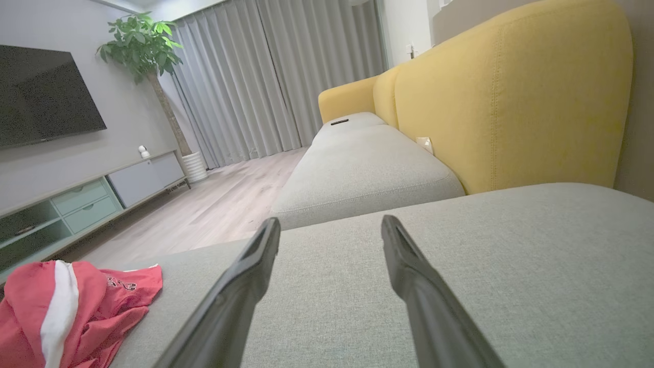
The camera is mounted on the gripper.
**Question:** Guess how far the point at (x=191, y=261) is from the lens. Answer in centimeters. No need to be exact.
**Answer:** Roughly 48 centimeters.

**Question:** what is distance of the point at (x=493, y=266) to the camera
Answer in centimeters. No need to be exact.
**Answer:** 28 centimeters.

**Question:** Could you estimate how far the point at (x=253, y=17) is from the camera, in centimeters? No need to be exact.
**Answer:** I'd say 324 centimeters.

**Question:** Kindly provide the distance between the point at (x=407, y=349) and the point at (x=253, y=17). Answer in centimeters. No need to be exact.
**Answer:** 411 centimeters

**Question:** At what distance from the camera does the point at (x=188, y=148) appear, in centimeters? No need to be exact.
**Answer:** 334 centimeters from the camera.

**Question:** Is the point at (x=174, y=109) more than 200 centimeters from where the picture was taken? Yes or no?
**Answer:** yes

